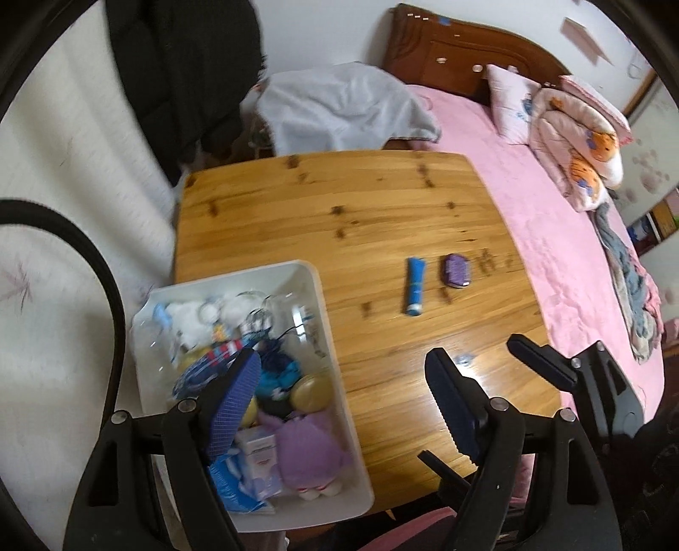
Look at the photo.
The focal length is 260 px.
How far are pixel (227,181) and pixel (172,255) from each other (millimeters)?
~168mm
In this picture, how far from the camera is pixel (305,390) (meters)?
~0.265m
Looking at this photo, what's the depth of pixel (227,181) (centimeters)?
~41.6cm
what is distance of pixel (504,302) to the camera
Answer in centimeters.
~39.2cm
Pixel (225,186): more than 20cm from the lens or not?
yes
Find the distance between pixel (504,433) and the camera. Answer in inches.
~2.2in
